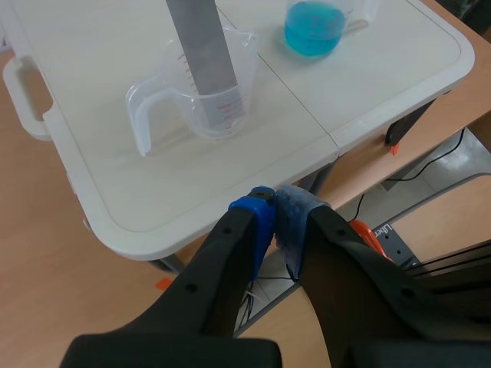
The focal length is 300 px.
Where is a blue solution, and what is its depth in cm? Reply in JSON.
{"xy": [314, 23], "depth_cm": 35.0}
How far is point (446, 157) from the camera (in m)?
1.33
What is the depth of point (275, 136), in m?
0.35
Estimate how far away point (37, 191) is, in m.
0.54
